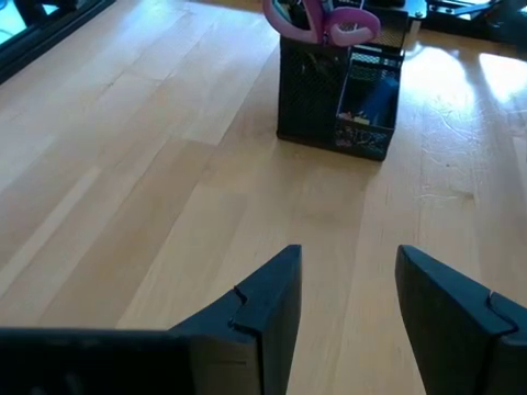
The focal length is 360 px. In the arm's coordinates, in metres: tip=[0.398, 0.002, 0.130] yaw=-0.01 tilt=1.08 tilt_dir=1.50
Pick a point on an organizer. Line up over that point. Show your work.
Organizer: at (338, 93)
Going straight down, the gripper lands at: (303, 384)
Offset right in the picture ≈ 0.019 m
Offset up in the picture ≈ 0.192 m
Picture right, in the arm's axes = (cos(yaw), sin(yaw)) = (cos(-0.01), sin(-0.01)) = (1.000, -0.010)
Picture up, in the arm's axes = (-sin(yaw), cos(yaw)) = (0.010, 1.000)
Move = offset right · picture right + offset up · picture up = 0.019 · (1.000, -0.010) + 0.192 · (0.010, 1.000) = (0.021, 0.192) m
New position = tip + move = (0.398, 0.002) + (0.021, 0.192) = (0.419, 0.194) m
Distance to move = √(0.021² + 0.192²) = 0.193 m
Lined up before the move (within 0.02 m)? 0.193 ≥ 0.02, so no
